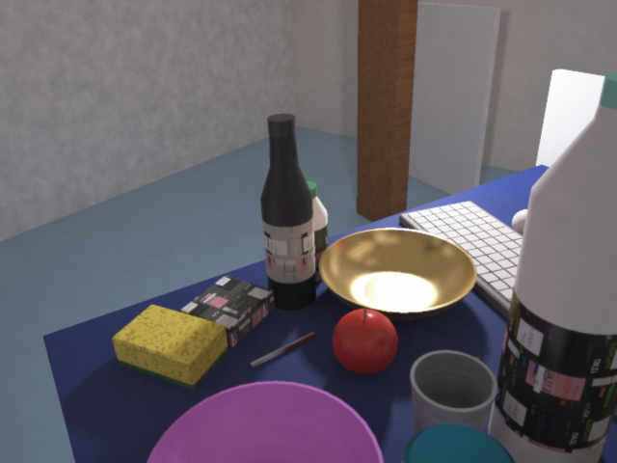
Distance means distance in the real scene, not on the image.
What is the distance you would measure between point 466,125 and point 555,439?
7.556 ft

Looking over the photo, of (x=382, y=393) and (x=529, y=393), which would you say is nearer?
(x=529, y=393)

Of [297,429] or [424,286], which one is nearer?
[297,429]

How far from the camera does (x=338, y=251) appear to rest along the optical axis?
26.98 inches

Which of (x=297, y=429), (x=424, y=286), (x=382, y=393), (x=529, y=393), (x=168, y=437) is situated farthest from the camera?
(x=424, y=286)

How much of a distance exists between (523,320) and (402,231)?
1.127ft

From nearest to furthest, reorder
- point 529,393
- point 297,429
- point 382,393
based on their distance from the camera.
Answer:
point 529,393, point 297,429, point 382,393

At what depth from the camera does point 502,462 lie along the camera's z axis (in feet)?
0.97

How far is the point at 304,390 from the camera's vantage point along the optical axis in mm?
459

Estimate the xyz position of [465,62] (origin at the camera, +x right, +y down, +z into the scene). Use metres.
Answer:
(0.732, -0.791, 2.411)

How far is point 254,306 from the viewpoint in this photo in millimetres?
595

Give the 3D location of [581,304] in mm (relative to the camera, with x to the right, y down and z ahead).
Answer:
(176, 47, 333)

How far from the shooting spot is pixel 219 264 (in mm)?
2209

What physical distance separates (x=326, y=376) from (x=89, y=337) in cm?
28.4

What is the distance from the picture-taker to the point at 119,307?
77.40 inches

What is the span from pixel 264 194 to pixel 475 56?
2.09 m

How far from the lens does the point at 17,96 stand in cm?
235.9

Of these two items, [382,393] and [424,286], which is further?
[424,286]

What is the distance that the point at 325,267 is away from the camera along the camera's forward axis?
0.65m

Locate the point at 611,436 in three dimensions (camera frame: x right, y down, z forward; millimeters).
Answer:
(266, 180, 452)

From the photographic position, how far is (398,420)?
1.565 feet

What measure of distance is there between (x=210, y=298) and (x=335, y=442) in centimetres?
24.5

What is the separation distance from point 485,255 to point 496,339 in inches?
6.22
